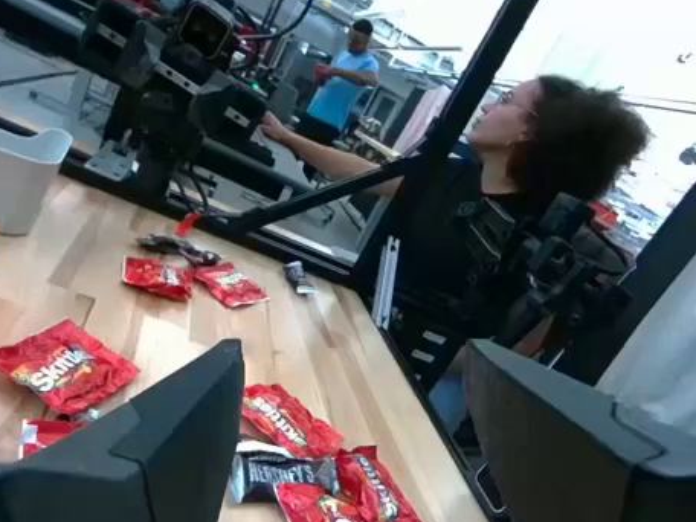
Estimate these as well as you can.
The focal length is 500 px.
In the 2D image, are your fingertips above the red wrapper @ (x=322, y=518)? Yes
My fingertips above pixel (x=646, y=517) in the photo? Yes
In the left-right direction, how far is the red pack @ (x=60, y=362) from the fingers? Left 7.0 inches
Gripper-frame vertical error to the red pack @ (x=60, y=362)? Down 4.4 inches
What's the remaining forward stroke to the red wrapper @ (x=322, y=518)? 5.6 inches
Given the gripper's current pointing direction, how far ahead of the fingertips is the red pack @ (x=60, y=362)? 7.5 inches
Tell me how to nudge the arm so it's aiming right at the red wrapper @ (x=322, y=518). Left 0.1 inches and down 7.7 inches
